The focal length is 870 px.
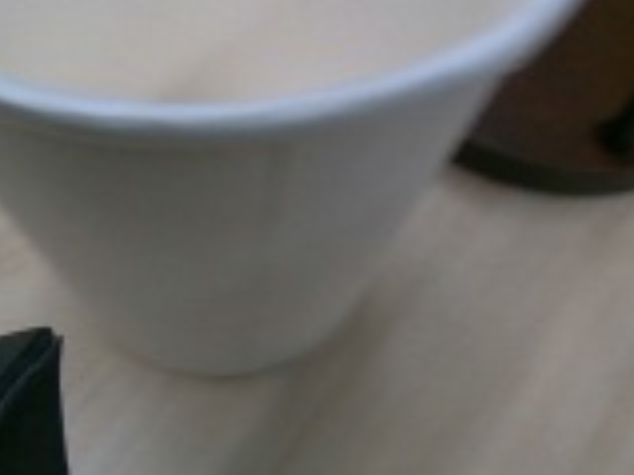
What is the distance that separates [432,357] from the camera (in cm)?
17.5

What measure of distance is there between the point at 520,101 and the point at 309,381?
0.250 ft

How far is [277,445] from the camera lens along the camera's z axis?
0.539ft

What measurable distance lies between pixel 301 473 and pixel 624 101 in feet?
0.351

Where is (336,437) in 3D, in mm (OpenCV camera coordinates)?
(4, 39, 166)

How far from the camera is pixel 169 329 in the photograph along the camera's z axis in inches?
5.47

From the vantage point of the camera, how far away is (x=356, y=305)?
0.587ft

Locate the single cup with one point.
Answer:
(209, 101)

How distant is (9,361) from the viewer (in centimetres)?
8.8

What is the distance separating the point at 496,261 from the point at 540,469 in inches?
1.76

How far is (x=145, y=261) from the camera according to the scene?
0.108 meters

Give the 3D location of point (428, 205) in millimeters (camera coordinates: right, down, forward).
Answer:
(24, -7, 191)

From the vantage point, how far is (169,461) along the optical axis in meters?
0.161

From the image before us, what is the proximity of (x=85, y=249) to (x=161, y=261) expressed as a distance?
0.033 feet

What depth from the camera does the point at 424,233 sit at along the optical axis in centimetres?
18.8
